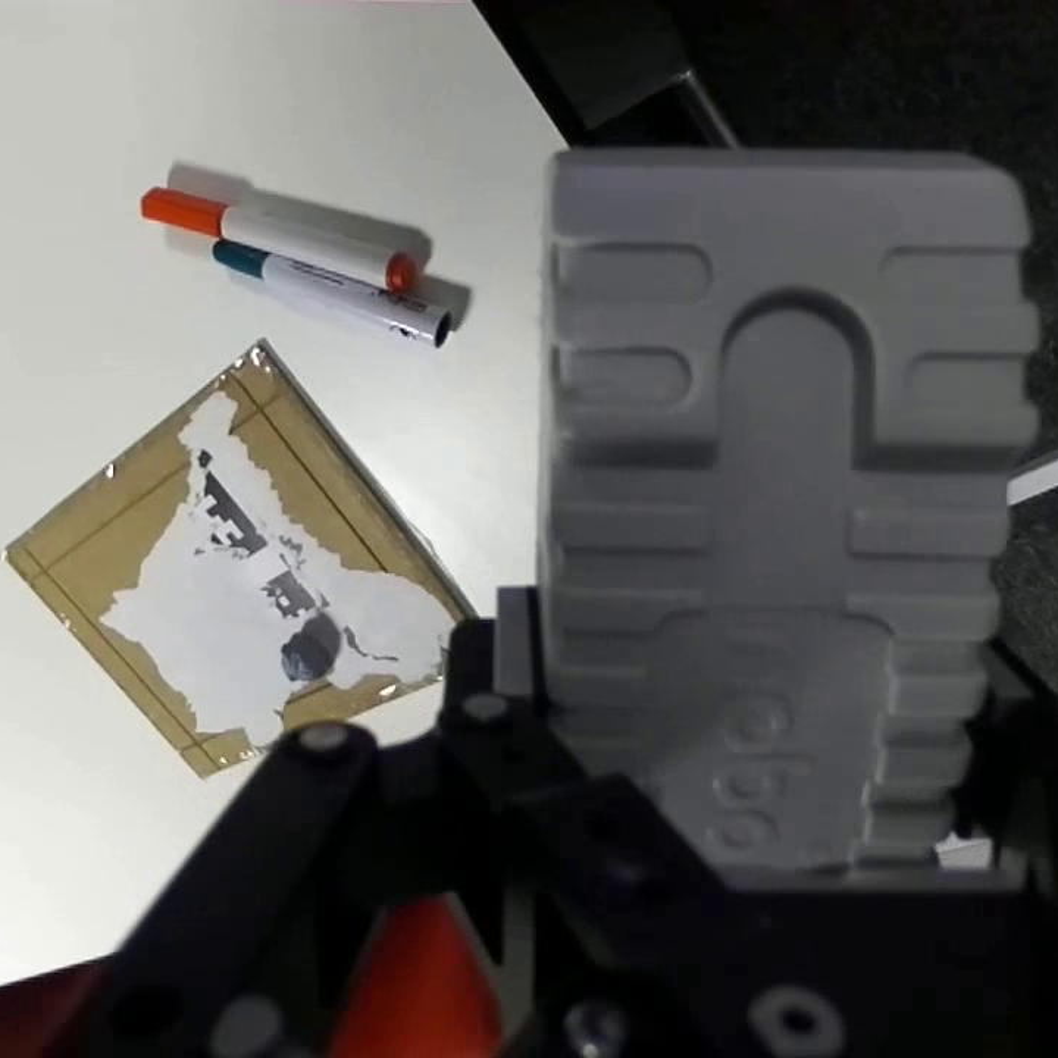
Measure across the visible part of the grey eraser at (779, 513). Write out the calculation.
True size ≈ 5.6 cm
Opposite edges: (540, 508), (1008, 518)
Size in the image = √((1008 − 540)² + (518 − 508)²) = 468 px
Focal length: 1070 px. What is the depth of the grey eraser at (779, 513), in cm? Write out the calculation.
Distance from the camera = focal length × true size ÷ size in the image = 1070 × 5.6 ÷ 468 = 12.8 cm
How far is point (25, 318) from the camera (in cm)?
56.0
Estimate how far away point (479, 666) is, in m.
0.141
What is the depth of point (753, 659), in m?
0.137
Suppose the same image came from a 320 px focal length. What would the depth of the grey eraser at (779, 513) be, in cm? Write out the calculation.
Distance from the camera = focal length × true size ÷ size in the image = 320 × 5.6 ÷ 468 = 3.8 cm
